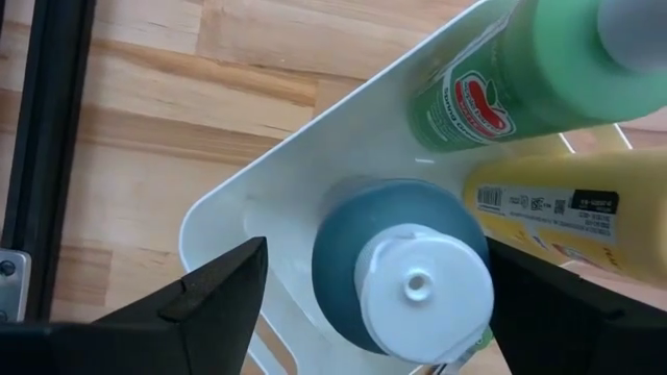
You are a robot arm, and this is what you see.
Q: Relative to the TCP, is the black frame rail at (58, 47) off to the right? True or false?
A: false
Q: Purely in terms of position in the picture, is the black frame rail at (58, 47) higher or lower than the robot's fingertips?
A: higher
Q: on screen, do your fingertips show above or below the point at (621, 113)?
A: below
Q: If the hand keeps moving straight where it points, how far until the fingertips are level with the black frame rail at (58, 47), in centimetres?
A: around 12 centimetres
